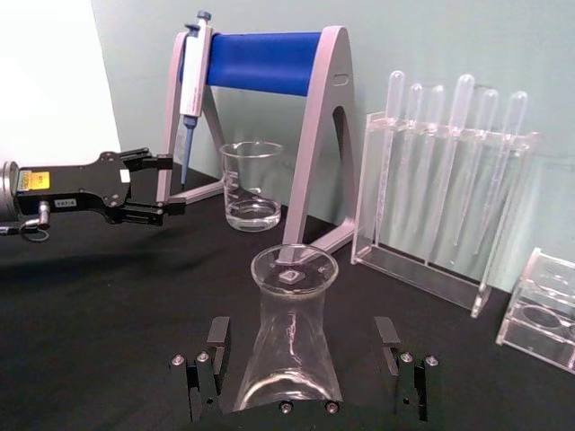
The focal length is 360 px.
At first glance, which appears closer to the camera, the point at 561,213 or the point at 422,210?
the point at 561,213

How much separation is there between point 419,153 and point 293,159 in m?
0.216

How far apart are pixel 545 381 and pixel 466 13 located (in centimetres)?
34.6

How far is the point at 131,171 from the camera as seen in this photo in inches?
15.61

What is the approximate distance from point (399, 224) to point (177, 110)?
37.0 cm

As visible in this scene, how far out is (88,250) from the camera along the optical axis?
1.542 feet

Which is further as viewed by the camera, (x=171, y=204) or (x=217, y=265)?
(x=217, y=265)

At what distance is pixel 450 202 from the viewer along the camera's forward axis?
1.363ft

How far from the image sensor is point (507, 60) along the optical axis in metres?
0.337

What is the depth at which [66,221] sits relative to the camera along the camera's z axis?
0.545 m

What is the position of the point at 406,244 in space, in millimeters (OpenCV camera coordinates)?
(163, 39, 475)

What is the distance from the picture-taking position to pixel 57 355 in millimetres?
311

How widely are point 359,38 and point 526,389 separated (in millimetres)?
405

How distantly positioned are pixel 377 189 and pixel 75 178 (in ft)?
1.089

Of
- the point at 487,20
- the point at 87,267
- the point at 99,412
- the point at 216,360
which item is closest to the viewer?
the point at 216,360

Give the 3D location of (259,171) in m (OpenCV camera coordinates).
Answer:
(-0.036, -0.061, 0.488)

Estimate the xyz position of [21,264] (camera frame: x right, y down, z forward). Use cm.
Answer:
(-33.1, 6.1, 43.8)

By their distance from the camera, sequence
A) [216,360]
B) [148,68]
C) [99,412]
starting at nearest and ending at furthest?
[216,360]
[99,412]
[148,68]

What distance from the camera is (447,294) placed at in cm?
39.2

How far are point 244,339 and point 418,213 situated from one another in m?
0.266

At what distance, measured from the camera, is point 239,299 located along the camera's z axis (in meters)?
0.384

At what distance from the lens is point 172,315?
0.359 meters

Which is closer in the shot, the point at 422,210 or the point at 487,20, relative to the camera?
the point at 487,20
